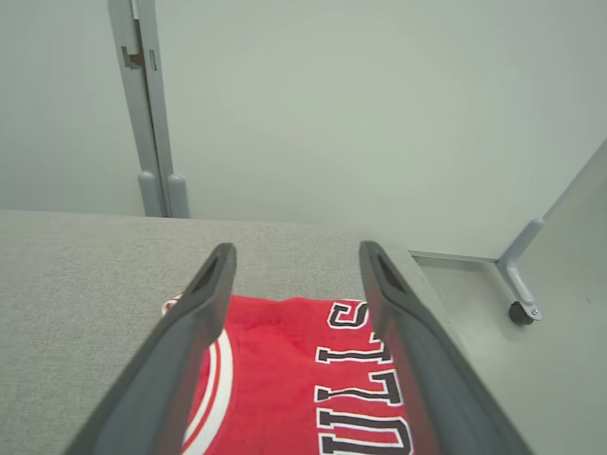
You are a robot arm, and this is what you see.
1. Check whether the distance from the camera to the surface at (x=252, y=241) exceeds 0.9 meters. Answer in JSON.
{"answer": false}
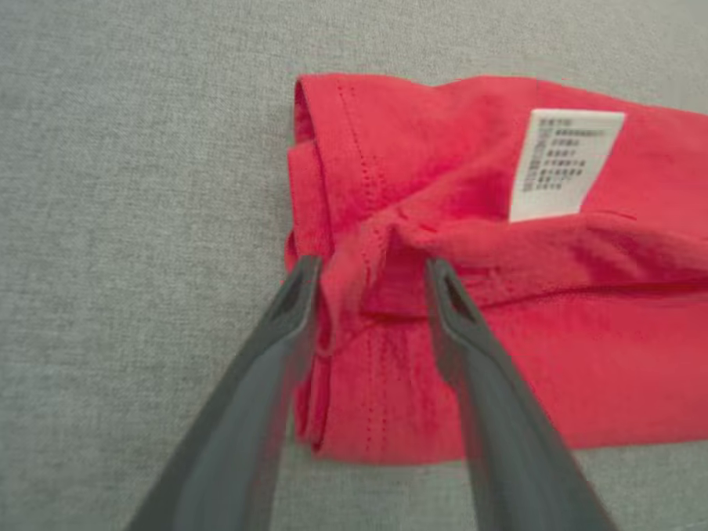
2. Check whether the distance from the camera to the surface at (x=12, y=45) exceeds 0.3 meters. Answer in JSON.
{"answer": false}
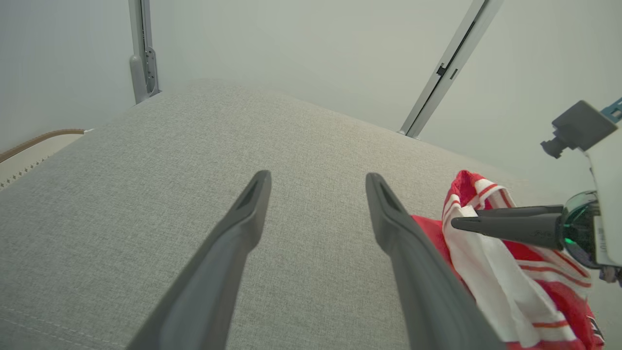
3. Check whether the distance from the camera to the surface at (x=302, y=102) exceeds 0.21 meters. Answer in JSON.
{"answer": true}
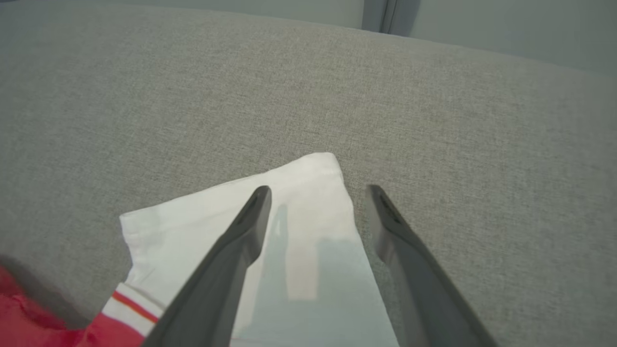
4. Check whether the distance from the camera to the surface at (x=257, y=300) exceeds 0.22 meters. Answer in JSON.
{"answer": false}
